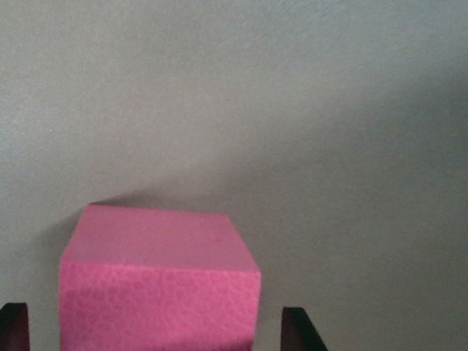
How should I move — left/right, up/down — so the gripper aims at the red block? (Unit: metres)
right by 0.003 meters, up by 0.017 meters
